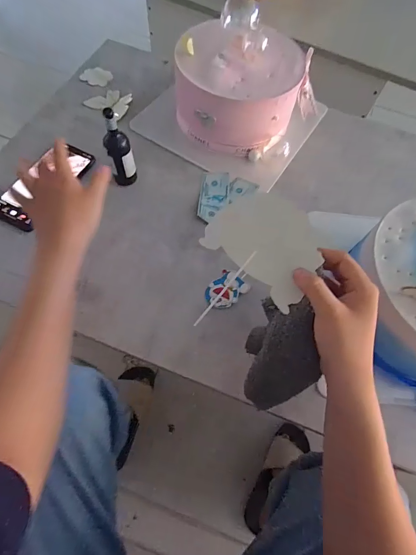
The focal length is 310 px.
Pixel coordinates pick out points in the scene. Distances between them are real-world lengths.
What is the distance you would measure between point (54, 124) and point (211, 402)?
2.298ft

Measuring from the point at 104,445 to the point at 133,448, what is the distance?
0.419m

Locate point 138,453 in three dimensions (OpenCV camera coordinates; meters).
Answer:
(-0.162, 0.411, 0.742)

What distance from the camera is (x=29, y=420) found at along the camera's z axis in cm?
27.1

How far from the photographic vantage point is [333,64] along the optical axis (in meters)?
0.783

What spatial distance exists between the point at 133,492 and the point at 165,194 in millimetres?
656

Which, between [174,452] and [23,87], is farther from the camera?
[23,87]

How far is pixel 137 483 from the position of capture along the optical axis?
717 millimetres

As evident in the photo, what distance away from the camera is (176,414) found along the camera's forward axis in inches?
31.04

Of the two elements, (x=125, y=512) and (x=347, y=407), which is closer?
(x=347, y=407)

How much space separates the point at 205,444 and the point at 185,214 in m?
0.596

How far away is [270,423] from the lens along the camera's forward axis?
2.581 ft

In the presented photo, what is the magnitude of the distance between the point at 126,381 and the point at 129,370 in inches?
1.07

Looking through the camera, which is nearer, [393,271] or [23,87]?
[393,271]

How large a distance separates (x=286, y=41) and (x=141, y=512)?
95.0 centimetres

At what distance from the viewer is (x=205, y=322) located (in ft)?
1.319

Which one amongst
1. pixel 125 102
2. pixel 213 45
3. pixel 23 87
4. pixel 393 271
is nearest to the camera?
pixel 393 271

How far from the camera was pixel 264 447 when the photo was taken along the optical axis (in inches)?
30.33

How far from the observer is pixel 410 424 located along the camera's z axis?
0.366 m

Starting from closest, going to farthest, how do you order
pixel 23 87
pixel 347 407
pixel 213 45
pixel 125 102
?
pixel 347 407, pixel 213 45, pixel 125 102, pixel 23 87

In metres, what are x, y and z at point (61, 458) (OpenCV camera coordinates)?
(-0.149, 0.184, 0.324)

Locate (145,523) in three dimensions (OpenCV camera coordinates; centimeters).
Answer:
(-13.6, 53.5, 69.1)

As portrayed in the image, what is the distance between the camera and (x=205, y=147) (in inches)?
20.26
